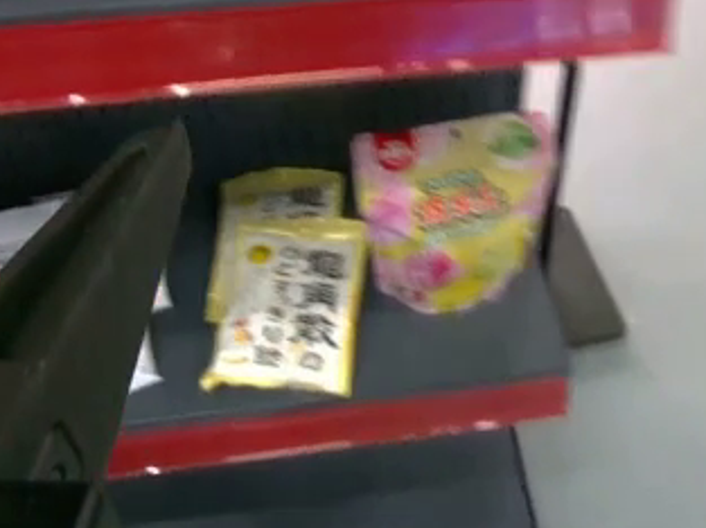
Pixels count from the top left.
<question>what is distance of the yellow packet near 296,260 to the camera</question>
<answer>74.9cm, roughly.</answer>
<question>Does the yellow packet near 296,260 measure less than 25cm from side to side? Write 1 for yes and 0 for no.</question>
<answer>1</answer>
